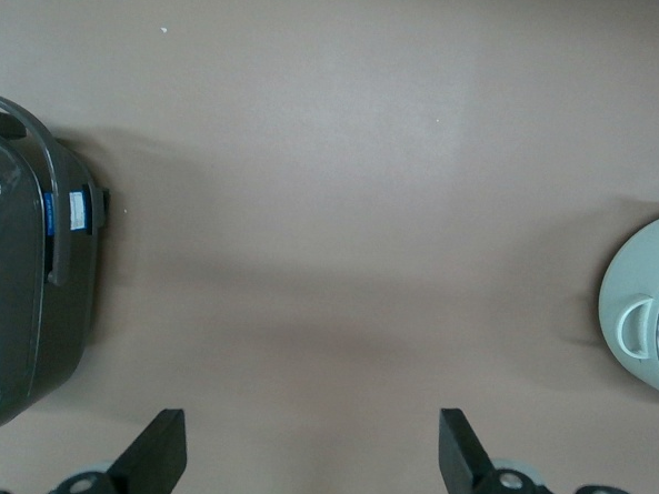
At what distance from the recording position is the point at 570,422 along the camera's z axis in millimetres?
608

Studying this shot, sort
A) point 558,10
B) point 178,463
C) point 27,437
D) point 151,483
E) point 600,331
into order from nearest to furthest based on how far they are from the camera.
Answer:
1. point 151,483
2. point 178,463
3. point 558,10
4. point 600,331
5. point 27,437

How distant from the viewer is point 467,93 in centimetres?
55.7

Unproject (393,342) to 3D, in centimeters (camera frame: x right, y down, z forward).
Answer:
(9.2, 13.6, 60.6)

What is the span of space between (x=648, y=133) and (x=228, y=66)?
55.7 cm

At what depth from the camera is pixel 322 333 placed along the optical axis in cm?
60.9

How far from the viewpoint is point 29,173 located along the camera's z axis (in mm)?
452

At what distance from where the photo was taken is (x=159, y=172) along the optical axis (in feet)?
1.937

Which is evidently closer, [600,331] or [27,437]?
[600,331]

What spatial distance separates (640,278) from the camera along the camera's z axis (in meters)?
0.493

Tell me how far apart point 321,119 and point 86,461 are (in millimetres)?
619

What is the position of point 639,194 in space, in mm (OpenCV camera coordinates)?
(415, -70, 563)

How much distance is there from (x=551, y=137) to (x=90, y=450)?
0.803 m

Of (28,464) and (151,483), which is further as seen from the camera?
(28,464)

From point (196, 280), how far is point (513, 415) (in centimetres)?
49.7

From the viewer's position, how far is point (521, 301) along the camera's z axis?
0.589 m

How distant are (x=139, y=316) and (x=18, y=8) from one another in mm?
431

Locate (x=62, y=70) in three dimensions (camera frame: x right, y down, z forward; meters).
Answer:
(-0.352, -0.233, 0.578)

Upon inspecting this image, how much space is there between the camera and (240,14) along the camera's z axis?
0.558 metres

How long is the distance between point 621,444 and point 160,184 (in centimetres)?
75.7

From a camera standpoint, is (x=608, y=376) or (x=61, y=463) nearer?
(x=608, y=376)

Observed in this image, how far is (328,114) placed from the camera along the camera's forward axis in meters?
0.569

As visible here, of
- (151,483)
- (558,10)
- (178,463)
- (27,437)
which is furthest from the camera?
(27,437)
